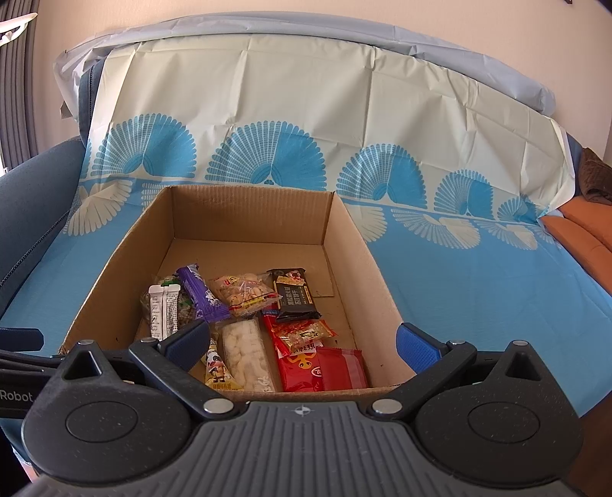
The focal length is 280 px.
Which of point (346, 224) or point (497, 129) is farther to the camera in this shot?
point (497, 129)

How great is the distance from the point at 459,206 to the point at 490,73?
0.495 meters

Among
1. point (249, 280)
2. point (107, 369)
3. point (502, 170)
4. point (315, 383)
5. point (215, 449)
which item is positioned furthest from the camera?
point (502, 170)

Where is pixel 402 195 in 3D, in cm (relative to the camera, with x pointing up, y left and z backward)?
(16.0, -26.4, -71.7)

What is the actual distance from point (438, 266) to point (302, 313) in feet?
1.156

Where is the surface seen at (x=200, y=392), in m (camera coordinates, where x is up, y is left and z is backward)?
(-0.033, 0.025, -0.062)

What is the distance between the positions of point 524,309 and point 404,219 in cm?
36.7

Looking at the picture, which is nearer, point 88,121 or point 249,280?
point 249,280

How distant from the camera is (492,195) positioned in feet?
2.545

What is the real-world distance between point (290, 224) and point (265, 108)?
316 mm

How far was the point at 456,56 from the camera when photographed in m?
0.635

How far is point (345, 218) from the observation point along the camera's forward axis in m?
0.392

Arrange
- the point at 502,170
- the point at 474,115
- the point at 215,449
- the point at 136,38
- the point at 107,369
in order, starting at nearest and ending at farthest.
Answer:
the point at 215,449 → the point at 107,369 → the point at 136,38 → the point at 474,115 → the point at 502,170

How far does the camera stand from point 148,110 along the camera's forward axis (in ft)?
1.760

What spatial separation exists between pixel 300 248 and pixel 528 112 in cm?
97.8

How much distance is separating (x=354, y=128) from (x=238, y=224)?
392mm

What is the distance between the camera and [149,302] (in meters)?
0.291

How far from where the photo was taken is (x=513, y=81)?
0.656 meters

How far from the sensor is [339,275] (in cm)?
40.4

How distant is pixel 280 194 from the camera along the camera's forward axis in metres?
0.443

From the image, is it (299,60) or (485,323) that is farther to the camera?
(299,60)

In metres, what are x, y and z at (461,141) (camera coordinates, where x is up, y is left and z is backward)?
(0.339, -0.469, -0.702)

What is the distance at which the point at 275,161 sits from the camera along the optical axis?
2.034ft
